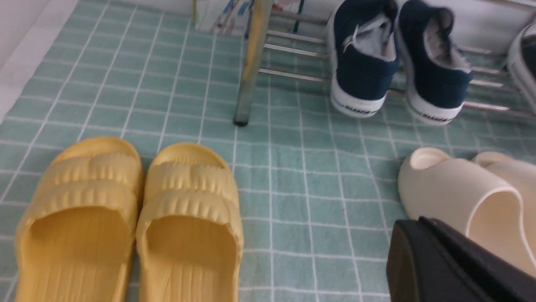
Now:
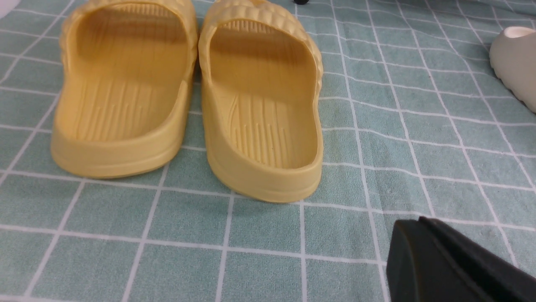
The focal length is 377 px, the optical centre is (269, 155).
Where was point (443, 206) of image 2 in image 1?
out of view
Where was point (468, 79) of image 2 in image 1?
[376, 208]
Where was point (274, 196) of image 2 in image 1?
out of view
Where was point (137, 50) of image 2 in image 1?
[85, 224]
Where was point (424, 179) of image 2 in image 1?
out of view
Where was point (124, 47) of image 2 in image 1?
[72, 221]
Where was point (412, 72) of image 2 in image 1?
[329, 206]
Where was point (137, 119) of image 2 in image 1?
out of view
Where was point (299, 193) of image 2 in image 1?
out of view
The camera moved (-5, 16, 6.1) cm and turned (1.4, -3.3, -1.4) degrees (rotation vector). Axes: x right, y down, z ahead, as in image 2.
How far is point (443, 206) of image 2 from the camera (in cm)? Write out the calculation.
Match in image 1: out of view, so can't triangulate
Depth by eye: about 27.1 cm
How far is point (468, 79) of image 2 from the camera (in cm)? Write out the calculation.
Match in image 1: (376, 208)
Lens distortion: small
With the camera's turn undone = (376, 208) rotated by (-1.4, 3.3, 1.4) degrees = (399, 221)
Parallax in y = 221 - 79 = 142 px
Pixels from centre = 221 - 155 = 66 px
Depth = (focal length * move down - pixels from centre * move ahead) / parallax = (377 * 16 - 66 * 6.1) / 142 = (6032 - 402.6) / 142 = 5629.4 / 142 = 39.6 cm
